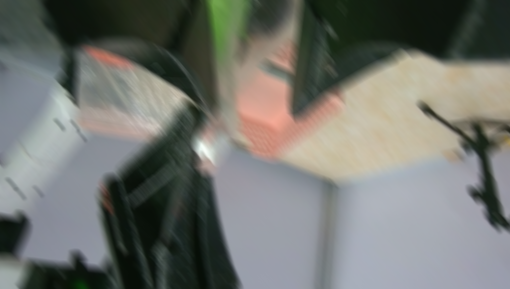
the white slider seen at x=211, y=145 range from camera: 12.8 cm.
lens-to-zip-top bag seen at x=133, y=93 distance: 19.5 cm.
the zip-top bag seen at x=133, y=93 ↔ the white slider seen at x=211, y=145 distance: 10.0 cm.
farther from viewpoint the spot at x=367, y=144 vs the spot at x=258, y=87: The spot at x=367, y=144.
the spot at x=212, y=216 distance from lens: 18.1 cm.
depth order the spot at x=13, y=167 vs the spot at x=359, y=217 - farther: The spot at x=359, y=217.
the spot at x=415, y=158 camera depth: 72.2 cm.
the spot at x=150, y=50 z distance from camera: 7.3 cm.
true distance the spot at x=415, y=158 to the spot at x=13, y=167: 82.2 cm.
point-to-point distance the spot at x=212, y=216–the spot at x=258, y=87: 42.6 cm.
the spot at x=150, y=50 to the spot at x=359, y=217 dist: 91.5 cm.
